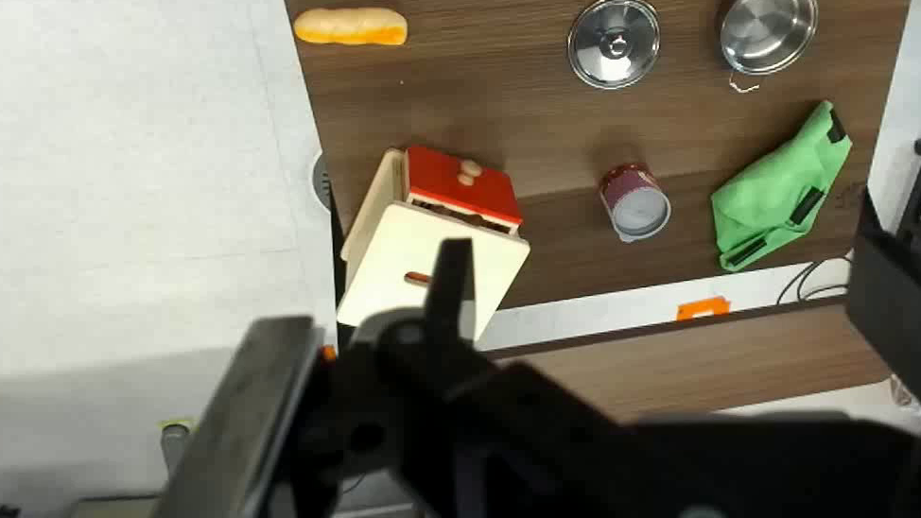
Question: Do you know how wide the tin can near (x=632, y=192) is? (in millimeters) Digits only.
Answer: 66

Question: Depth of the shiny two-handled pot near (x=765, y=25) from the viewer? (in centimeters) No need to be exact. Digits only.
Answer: 72

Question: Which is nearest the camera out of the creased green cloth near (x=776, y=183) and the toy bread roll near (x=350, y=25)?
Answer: toy bread roll

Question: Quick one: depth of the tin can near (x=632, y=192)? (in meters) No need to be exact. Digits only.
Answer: 0.77

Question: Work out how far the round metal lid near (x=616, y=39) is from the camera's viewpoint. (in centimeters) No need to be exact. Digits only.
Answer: 70

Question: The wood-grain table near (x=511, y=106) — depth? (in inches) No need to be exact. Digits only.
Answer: 29

